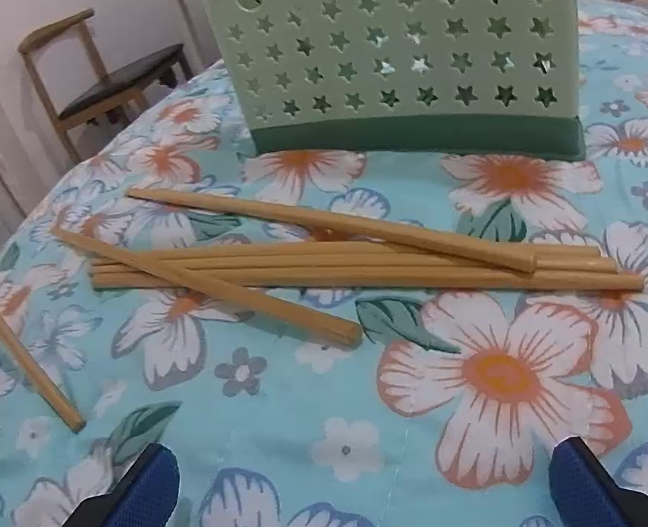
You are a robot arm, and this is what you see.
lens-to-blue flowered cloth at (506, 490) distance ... 9 cm
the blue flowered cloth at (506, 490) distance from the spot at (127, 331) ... 15 cm
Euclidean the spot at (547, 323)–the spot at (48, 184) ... 165 cm
